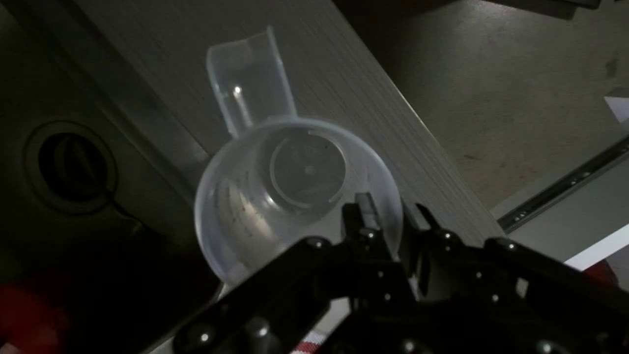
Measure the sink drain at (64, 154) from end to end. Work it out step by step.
True size ≈ 11.4 cm
Edge pixels: (50, 123), (91, 211)
Apparent size = √((91 - 50)² + (211 - 123)²) = 97 px
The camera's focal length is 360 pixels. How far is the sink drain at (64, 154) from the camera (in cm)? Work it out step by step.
Distance from the camera = focal length × true size / apparent size = 360 × 11.4 / 97 = 42.3 cm
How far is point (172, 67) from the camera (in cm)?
21.5
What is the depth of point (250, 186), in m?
0.22
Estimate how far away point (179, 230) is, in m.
0.44
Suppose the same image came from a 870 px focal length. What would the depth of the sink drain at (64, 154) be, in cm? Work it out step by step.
Distance from the camera = focal length × true size / apparent size = 870 × 11.4 / 97 = 102.2 cm
